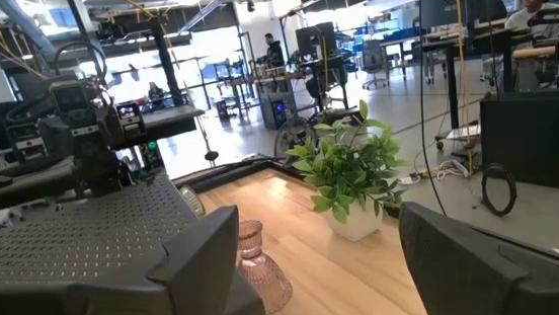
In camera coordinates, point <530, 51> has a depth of 2.11m.
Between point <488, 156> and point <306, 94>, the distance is 3.23m.
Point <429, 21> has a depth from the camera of 2.75m.
